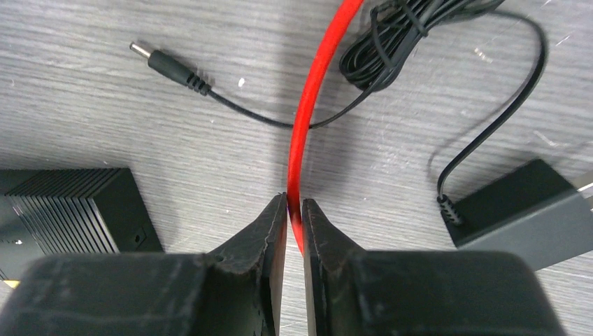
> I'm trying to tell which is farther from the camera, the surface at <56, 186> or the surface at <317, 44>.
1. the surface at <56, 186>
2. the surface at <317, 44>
1.
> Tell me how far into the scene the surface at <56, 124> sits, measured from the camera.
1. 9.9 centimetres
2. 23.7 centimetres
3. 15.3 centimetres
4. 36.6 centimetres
3.
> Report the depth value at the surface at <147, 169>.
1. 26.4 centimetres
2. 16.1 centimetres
2.
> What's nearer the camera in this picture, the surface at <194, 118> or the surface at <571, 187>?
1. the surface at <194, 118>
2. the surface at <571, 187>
2.
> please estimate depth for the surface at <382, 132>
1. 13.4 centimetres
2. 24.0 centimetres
1.
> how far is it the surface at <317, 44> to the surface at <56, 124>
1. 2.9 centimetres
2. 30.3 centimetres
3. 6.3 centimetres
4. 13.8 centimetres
4.
